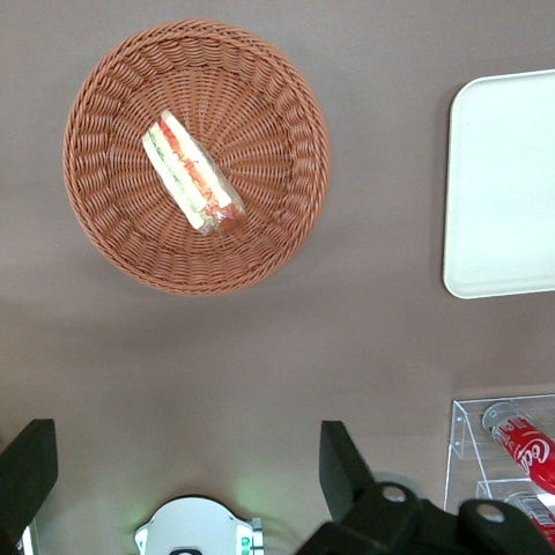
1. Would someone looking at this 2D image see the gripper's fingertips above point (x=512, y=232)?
no
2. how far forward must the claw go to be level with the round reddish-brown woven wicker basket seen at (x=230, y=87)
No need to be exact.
378mm
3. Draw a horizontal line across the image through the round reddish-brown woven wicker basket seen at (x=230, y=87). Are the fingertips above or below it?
below
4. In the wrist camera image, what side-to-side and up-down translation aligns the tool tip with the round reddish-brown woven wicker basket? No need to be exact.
right: 20mm and up: 213mm
